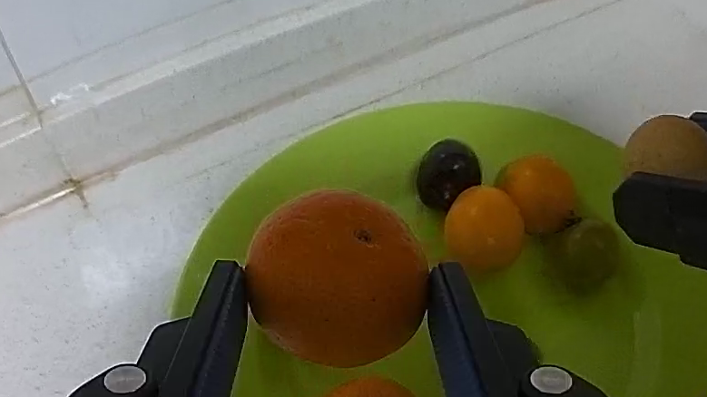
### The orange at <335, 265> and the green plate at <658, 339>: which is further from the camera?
green plate

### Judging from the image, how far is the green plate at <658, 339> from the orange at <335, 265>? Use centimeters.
15.2

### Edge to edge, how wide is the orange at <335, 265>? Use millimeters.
36

